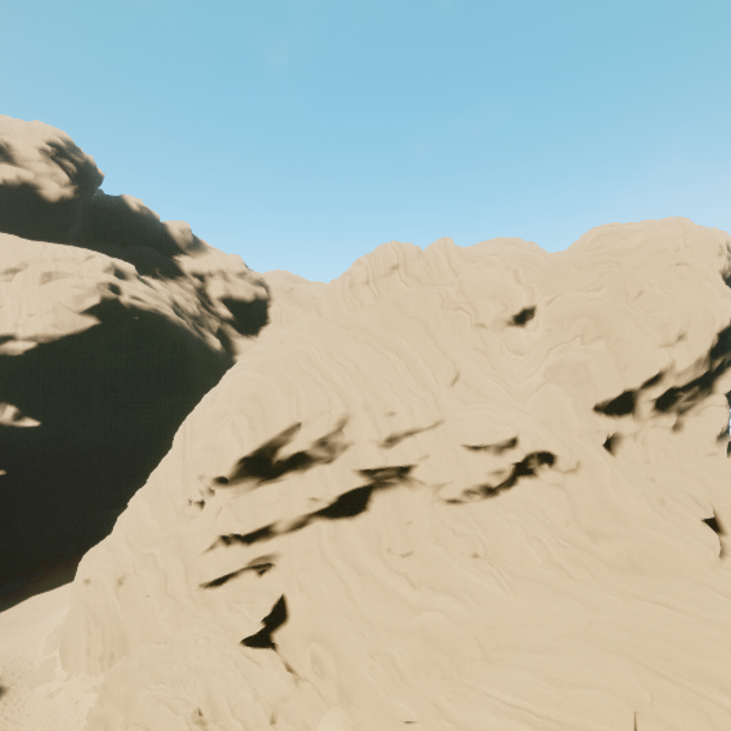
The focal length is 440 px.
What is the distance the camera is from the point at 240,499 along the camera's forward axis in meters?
29.8

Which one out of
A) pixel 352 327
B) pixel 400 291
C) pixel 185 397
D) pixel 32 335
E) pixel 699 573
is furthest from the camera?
pixel 185 397

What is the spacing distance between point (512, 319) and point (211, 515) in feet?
86.1

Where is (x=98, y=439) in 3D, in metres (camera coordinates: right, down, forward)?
(-35.45, 9.73, 60.70)

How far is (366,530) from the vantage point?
2858 centimetres

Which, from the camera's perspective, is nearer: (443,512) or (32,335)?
(443,512)

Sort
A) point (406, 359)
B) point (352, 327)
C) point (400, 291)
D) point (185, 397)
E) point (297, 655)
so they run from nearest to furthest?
1. point (297, 655)
2. point (406, 359)
3. point (352, 327)
4. point (400, 291)
5. point (185, 397)

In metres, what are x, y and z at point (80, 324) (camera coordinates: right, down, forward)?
(-35.99, -5.26, 57.13)

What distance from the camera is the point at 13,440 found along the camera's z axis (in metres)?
53.9

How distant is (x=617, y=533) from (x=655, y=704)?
8183mm

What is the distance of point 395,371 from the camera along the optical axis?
105ft

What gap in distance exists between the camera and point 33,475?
5541 centimetres

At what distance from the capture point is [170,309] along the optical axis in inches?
2796

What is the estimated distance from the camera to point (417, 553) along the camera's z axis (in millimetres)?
27286

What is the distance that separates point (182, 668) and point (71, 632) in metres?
14.4

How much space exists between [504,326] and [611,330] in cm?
840

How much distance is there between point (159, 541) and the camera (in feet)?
113

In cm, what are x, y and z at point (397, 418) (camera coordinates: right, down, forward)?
(222, 349, 2947)

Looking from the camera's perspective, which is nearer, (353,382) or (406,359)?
(353,382)

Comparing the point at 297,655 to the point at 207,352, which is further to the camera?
the point at 207,352

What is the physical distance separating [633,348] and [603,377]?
9.12 feet

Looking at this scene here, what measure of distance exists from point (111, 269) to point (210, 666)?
5901 centimetres

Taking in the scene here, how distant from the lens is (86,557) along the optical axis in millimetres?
36317
